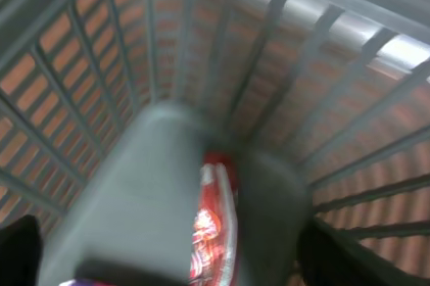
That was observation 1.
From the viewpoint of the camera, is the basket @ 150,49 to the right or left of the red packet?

left

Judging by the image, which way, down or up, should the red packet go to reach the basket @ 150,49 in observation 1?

up

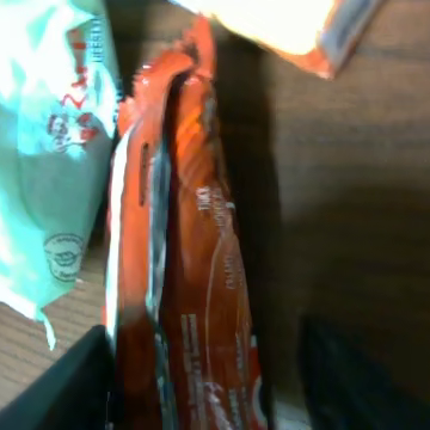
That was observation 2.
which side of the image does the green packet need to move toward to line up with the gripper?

right

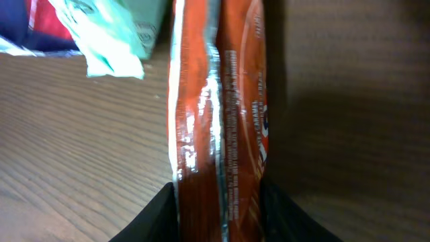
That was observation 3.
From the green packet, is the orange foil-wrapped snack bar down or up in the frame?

down

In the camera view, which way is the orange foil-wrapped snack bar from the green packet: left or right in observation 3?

right

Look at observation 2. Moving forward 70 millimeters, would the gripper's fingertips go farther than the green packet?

yes

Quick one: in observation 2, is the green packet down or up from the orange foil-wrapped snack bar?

up

